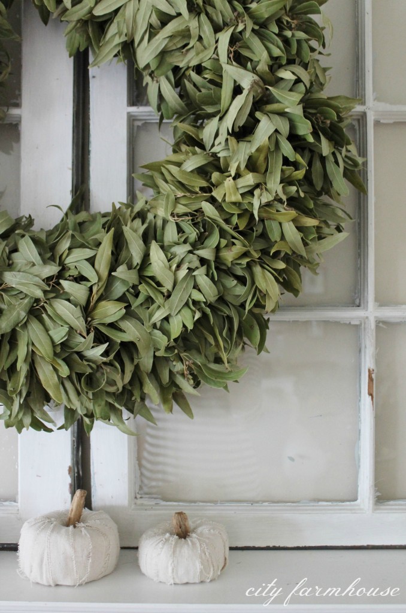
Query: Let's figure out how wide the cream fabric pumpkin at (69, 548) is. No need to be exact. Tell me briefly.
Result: Roughly 102 millimetres.
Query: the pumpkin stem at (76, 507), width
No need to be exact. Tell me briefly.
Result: Just about 13 millimetres.
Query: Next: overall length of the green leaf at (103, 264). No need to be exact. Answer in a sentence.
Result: It measures roughly 74 millimetres.
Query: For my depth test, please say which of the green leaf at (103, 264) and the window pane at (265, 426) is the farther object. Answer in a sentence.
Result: The farther one is the window pane.
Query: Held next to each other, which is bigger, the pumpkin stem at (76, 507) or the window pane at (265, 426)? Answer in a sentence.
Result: It'd be the window pane.
